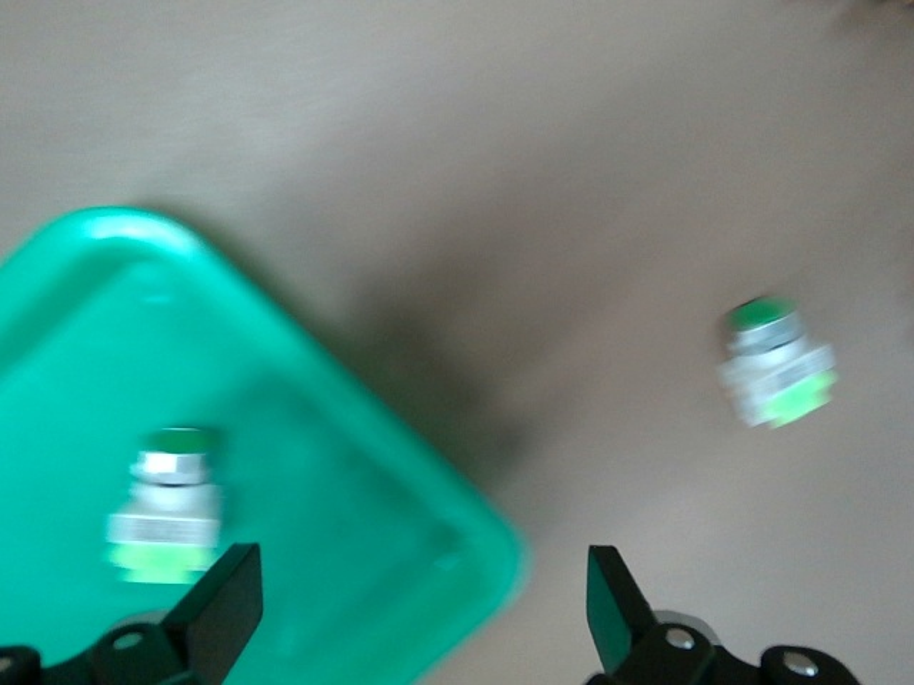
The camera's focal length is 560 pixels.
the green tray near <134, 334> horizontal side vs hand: left
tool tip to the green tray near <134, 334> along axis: 3 in
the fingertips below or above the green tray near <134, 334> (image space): below
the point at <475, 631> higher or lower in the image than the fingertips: lower
